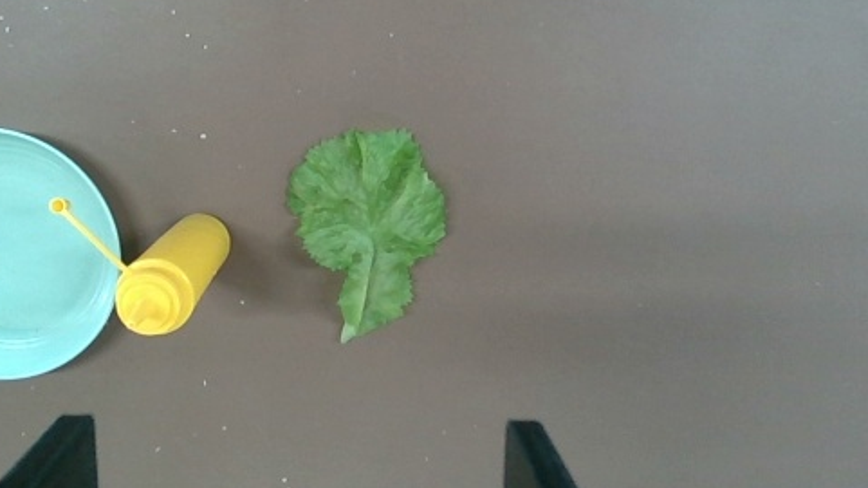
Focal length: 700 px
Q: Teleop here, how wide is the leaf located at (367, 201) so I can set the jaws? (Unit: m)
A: 0.111
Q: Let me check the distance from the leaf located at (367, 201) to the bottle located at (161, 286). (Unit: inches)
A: 7.3
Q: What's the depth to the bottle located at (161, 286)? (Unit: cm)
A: 40.5
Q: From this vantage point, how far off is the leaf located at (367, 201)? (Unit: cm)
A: 53.8
